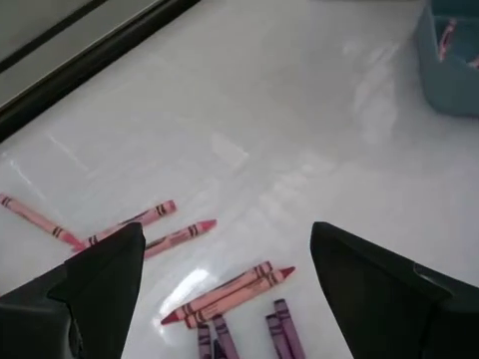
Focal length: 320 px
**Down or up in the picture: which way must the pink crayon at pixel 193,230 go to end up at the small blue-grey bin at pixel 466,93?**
up

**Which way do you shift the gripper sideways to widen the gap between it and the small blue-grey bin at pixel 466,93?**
left

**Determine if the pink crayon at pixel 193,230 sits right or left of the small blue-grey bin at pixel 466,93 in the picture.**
left

